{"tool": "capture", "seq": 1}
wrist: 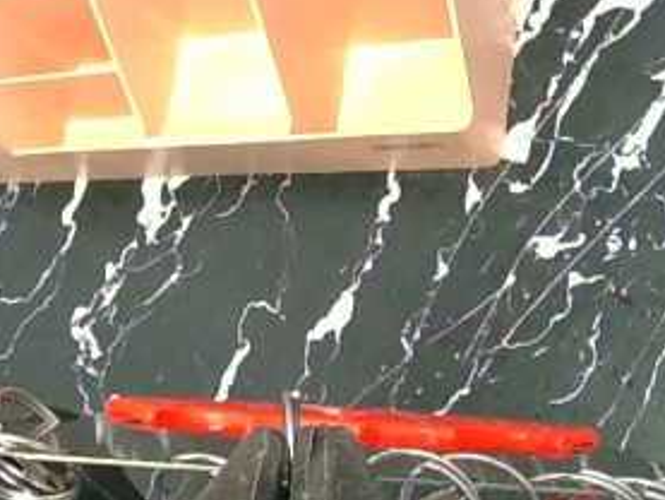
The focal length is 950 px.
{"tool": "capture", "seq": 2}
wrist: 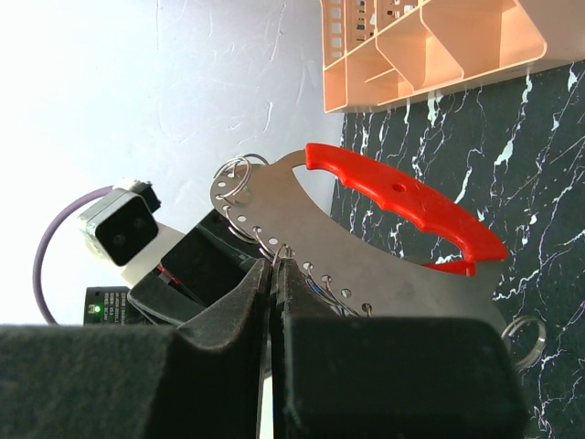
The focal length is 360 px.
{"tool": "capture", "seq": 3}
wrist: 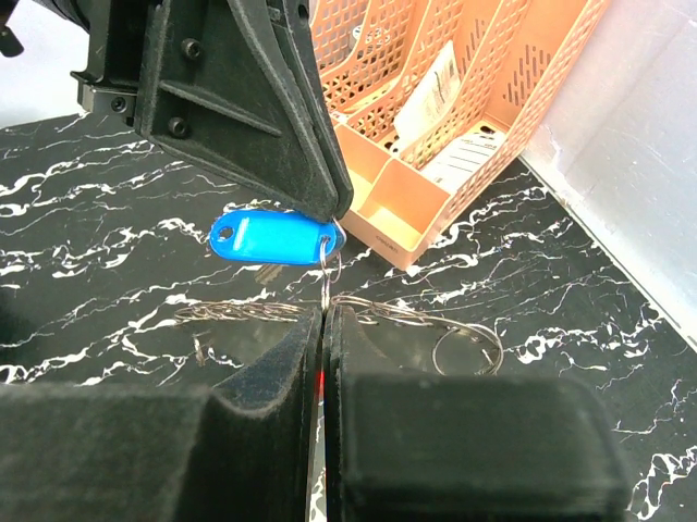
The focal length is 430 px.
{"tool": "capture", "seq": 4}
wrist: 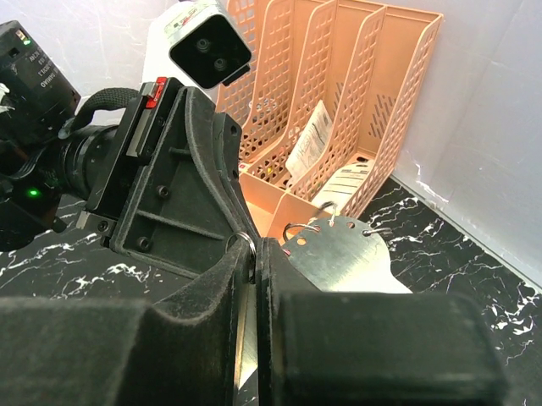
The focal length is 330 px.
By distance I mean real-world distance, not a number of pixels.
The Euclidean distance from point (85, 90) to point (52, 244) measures 275 millimeters.
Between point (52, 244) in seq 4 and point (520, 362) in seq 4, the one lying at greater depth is point (52, 244) in seq 4.
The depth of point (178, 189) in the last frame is 185 millimeters.
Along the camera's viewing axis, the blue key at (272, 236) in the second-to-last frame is 165 millimeters out.
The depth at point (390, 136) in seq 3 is 626 millimeters.
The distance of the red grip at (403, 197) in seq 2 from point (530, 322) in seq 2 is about 243 millimeters.
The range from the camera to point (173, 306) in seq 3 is 461 millimeters.
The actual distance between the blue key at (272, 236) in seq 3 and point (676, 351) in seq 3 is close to 530 millimeters.
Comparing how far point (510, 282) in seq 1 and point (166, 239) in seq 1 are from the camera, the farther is point (166, 239) in seq 1.
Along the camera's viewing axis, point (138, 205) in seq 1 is 495 millimeters out.
